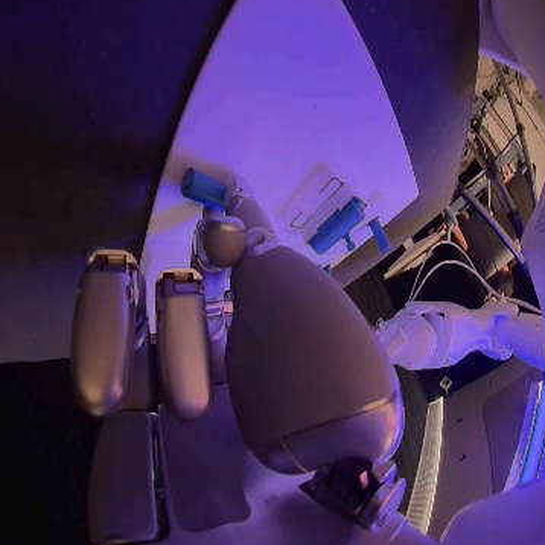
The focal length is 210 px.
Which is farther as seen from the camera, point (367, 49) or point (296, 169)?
point (296, 169)

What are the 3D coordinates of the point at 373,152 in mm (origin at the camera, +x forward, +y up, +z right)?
(163, 87, 95)

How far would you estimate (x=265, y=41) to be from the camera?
0.067 meters

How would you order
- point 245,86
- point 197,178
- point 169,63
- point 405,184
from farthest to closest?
1. point 405,184
2. point 197,178
3. point 245,86
4. point 169,63

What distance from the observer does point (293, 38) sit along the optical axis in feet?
0.227

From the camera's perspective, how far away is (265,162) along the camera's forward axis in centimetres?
12.6

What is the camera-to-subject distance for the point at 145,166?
0.094 meters

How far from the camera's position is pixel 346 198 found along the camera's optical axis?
17.3cm

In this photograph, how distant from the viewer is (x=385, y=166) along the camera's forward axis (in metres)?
0.191

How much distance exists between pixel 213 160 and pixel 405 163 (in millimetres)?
224

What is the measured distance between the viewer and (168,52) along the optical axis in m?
0.057

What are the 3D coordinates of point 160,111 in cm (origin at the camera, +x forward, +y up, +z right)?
(7.6, 6.1, -5.3)

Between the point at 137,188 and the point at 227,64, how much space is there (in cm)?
7.7

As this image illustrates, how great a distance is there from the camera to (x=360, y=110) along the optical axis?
0.388ft

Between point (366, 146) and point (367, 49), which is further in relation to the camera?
point (366, 146)

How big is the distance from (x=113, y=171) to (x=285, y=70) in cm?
10.1

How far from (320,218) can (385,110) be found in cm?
9.8

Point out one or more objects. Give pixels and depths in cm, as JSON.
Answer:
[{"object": "board", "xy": [291, 93], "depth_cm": 9.3}]
